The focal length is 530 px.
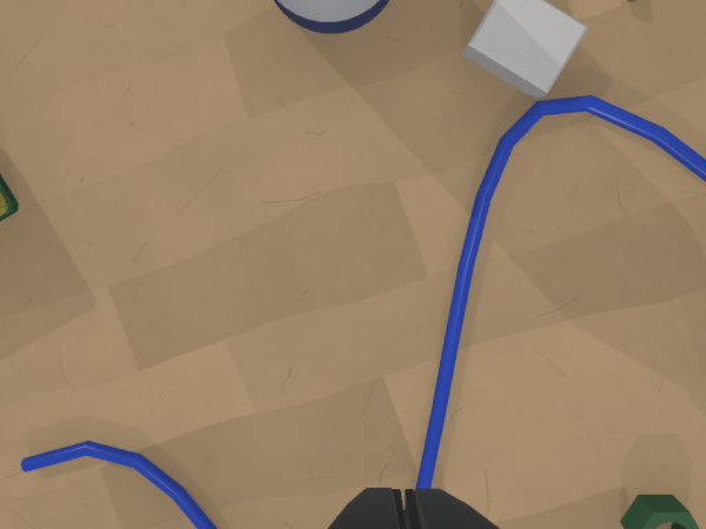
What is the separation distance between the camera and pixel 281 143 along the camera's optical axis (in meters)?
0.222

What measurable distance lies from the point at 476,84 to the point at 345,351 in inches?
4.91

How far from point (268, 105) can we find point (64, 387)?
0.510ft

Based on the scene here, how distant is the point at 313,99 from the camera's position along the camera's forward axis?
22.0 cm

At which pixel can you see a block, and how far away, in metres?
(526, 43), 0.198 metres

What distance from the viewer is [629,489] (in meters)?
0.235

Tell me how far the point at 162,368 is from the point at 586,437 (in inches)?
7.48

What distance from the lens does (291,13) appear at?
0.204 metres

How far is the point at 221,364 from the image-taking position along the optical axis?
23.5 cm

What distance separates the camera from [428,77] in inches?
8.53

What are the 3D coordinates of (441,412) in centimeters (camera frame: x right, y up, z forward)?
(3.8, -6.3, 22.8)

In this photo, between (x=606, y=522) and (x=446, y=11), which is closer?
(x=446, y=11)

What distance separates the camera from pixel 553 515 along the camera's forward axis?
0.782 feet

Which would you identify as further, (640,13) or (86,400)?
(86,400)

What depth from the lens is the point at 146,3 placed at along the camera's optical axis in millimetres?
217

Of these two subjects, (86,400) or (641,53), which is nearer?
(641,53)

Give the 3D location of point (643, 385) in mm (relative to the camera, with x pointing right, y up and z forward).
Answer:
(125, -52, 229)

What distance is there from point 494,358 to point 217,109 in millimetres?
158
